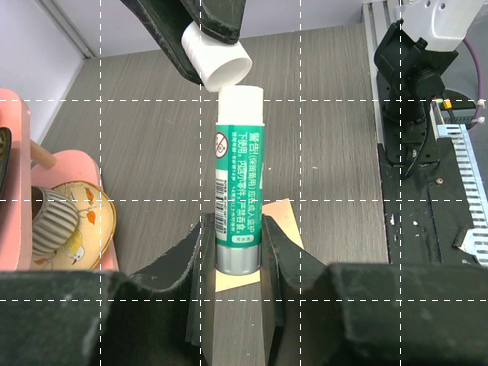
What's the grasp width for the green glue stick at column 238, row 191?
0.7 inches
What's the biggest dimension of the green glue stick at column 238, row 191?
2.9 inches
